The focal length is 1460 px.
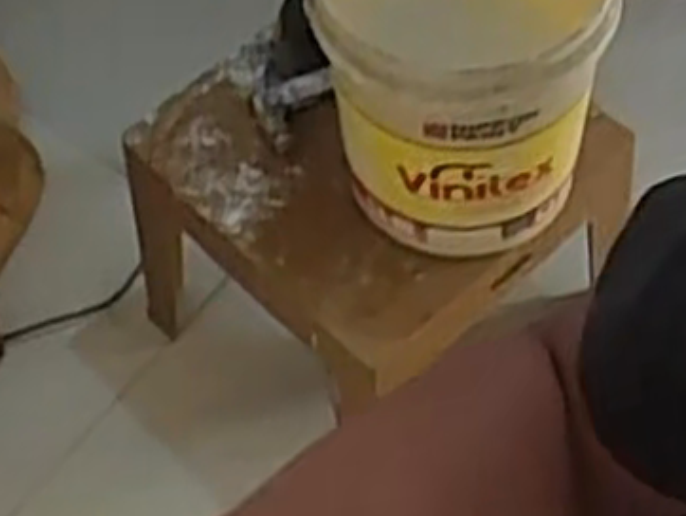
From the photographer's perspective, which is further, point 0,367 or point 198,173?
point 0,367

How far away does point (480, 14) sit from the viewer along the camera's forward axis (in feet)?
4.890

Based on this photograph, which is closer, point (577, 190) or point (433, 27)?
point (433, 27)

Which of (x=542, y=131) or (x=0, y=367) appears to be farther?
(x=0, y=367)

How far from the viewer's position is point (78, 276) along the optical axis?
2166 mm

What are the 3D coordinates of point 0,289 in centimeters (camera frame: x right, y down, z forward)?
(-48.2, 4.4, 208.4)

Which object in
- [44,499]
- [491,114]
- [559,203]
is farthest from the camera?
[44,499]

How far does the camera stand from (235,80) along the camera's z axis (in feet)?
5.742

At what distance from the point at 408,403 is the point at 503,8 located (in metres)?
1.152

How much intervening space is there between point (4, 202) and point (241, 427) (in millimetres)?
467

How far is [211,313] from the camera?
2.072m

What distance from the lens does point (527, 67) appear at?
4.409ft

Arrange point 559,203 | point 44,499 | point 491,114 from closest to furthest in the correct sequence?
point 491,114, point 559,203, point 44,499

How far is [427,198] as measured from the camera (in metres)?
1.544

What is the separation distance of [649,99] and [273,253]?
66.5 cm

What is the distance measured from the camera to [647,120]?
6.586 feet

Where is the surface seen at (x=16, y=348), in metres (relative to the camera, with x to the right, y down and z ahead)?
(-0.458, 0.126, 2.071)

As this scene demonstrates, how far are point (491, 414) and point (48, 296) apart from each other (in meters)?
1.799

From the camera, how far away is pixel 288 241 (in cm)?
165.4

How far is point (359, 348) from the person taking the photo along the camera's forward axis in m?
1.604

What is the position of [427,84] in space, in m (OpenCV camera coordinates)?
(0.079, -0.162, 1.359)

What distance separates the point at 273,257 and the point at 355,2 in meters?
0.325

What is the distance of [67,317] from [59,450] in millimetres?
198
